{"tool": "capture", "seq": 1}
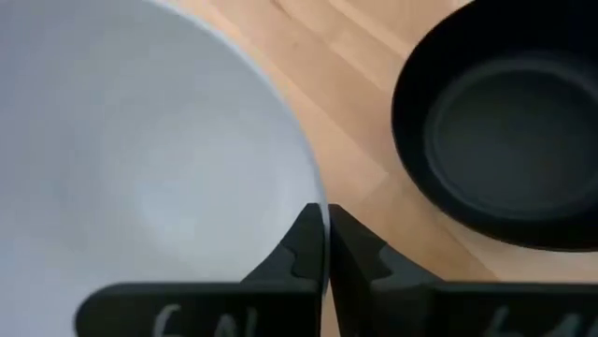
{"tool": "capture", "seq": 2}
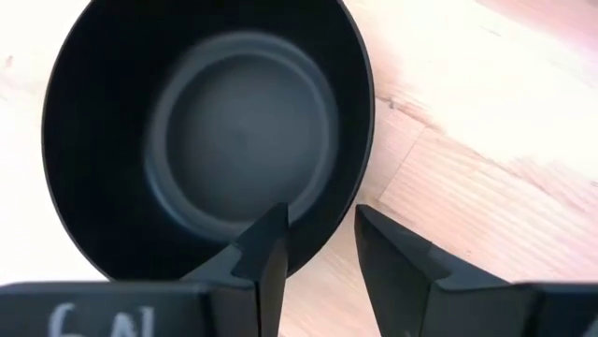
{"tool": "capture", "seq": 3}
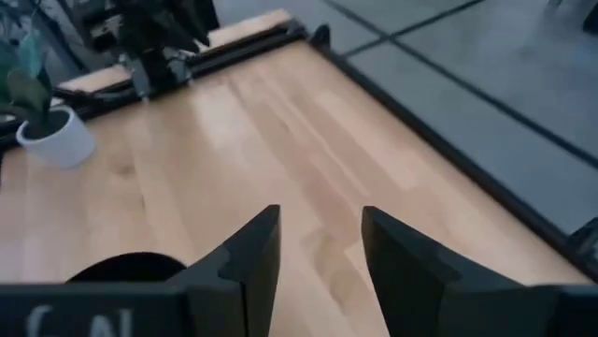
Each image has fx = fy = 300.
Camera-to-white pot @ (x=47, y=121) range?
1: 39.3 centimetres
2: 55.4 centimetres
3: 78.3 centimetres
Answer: 2
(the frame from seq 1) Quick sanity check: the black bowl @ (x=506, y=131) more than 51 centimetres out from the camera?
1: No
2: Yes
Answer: 1
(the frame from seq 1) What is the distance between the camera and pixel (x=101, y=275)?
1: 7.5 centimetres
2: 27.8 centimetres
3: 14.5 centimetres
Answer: 3
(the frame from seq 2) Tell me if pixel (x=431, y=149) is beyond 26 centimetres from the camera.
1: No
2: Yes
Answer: 1
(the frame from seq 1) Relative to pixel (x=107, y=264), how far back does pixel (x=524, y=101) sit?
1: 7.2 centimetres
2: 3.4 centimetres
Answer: 1
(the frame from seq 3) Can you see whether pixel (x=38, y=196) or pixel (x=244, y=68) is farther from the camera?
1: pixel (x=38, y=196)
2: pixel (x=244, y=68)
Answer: 2
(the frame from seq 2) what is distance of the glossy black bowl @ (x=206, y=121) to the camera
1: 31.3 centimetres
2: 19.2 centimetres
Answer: 2
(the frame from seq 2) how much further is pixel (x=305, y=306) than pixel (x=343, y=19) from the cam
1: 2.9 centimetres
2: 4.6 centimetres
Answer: 2
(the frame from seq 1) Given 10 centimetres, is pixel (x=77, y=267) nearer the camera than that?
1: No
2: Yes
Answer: 1
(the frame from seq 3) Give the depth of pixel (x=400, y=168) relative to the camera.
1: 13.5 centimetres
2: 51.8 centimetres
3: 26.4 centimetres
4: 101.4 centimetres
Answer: 2
